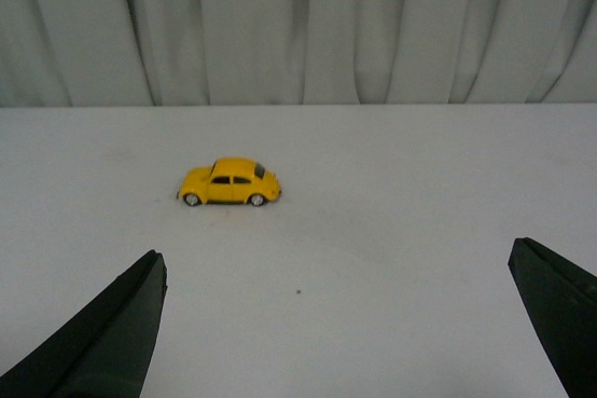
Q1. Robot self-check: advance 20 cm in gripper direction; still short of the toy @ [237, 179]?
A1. yes

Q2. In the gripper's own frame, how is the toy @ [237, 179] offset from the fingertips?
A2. 6.1 cm to the left, then 18.7 cm down, then 32.0 cm forward

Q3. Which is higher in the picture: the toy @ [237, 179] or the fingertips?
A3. the toy @ [237, 179]

